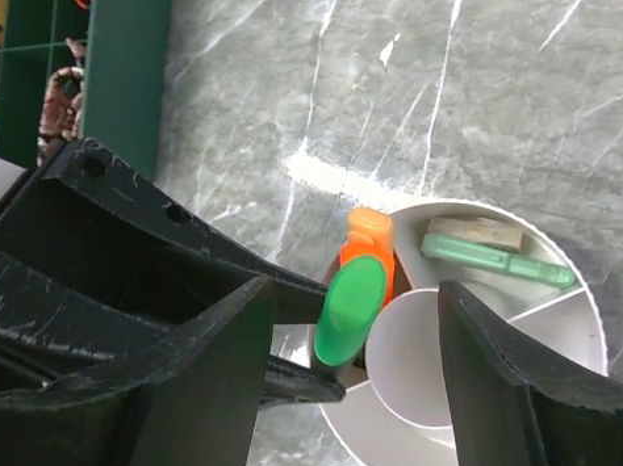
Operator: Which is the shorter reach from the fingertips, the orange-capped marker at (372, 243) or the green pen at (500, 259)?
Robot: orange-capped marker
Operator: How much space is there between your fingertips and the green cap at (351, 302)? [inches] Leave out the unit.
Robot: 0.2
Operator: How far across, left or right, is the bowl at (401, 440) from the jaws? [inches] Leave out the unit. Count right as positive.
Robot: 0.9
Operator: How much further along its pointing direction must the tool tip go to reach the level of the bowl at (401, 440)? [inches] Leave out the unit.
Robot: 0.5
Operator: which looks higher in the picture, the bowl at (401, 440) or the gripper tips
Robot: the gripper tips
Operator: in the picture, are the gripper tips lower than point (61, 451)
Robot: no
